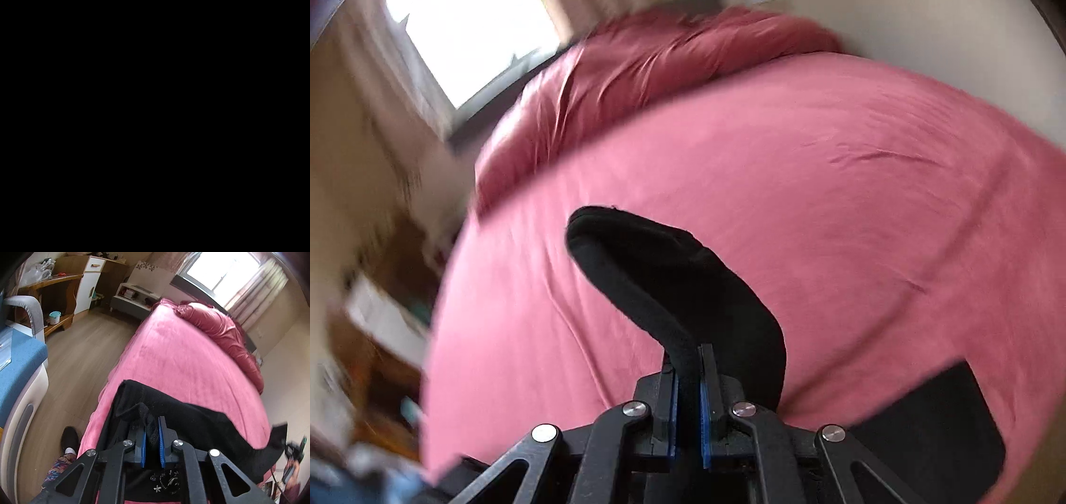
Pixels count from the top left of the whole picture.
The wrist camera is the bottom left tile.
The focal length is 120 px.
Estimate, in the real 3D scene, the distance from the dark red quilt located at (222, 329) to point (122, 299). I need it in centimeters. Close to 119.2 cm.
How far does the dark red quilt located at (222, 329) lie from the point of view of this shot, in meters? I'd say 0.916 m.
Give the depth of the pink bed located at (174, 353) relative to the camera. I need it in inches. 17.3 in.
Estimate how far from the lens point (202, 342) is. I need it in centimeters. Around 72.2 cm.
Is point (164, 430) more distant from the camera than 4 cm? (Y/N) Y.
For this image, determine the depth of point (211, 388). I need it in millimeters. Close to 418 mm.
